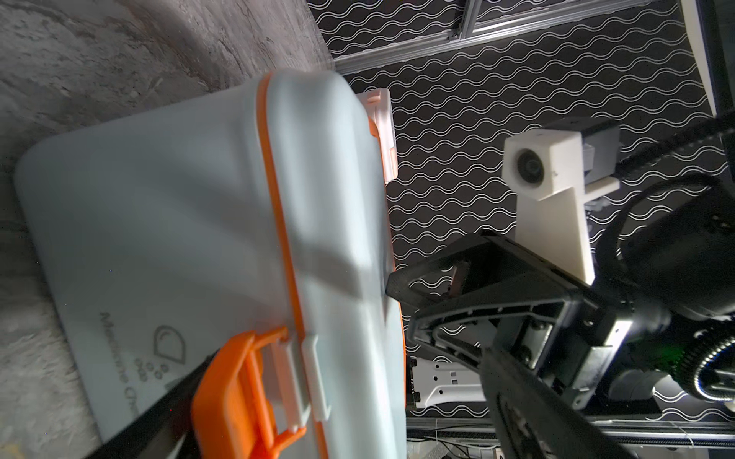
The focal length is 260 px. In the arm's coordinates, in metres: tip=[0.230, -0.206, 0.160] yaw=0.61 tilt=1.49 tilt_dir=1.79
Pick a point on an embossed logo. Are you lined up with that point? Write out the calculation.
Embossed logo: at (171, 349)
Spot straight below the gripper: (338, 363)
Error right in the picture ≈ -0.001 m
Error up in the picture ≈ 0.008 m
Picture right, in the arm's axes = (cos(yaw), sin(yaw)) = (cos(0.61), sin(0.61)) = (0.820, 0.573)
Picture up, in the arm's axes = (-sin(yaw), cos(yaw)) = (-0.573, 0.820)
Move = error right × picture right + error up × picture up = -0.001 × (0.820, 0.573) + 0.008 × (-0.573, 0.820) = (-0.005, 0.006) m
Target = tip + move = (0.230, -0.206) + (-0.005, 0.006) = (0.225, -0.200) m
Distance to move = √((-0.005)² + 0.006²) = 0.008 m
Lined up (within 0.02 m)? 0.008 < 0.02, so yes
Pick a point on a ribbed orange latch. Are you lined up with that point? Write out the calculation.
Ribbed orange latch: at (239, 381)
Spot straight below the gripper: (338, 363)
Error right in the picture ≈ -0.029 m
Error up in the picture ≈ -0.009 m
Picture right, in the arm's axes = (cos(yaw), sin(yaw)) = (cos(0.61), sin(0.61)) = (0.820, 0.573)
Picture up, in the arm's axes = (-sin(yaw), cos(yaw)) = (-0.573, 0.820)
Move = error right × picture right + error up × picture up = -0.029 × (0.820, 0.573) + (-0.009) × (-0.573, 0.820) = (-0.019, -0.024) m
Target = tip + move = (0.230, -0.206) + (-0.019, -0.024) = (0.211, -0.230) m
Distance to move = √((-0.019)² + (-0.024)²) = 0.031 m
Lined up (within 0.02 m)? 0.031 ≥ 0.02, so no
